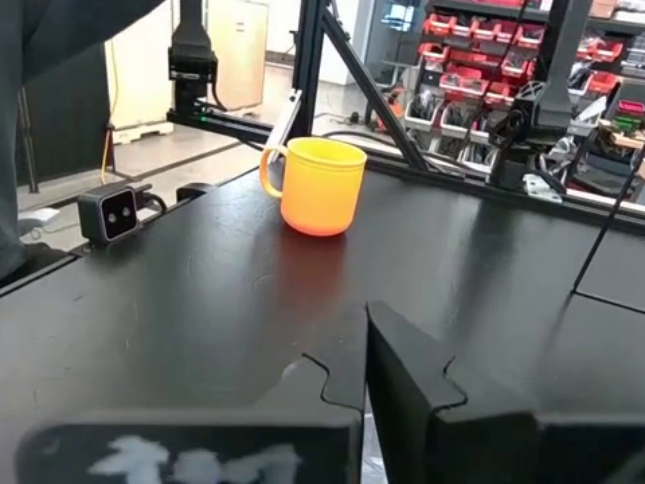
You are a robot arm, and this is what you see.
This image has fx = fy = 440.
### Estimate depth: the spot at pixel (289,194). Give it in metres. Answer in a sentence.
The spot at pixel (289,194) appears at a camera distance of 0.48 m.

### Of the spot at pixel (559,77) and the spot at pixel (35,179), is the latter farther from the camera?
Yes

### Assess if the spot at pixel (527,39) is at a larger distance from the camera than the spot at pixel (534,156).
Yes

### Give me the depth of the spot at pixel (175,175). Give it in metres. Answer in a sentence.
The camera depth at the spot at pixel (175,175) is 2.67 m.

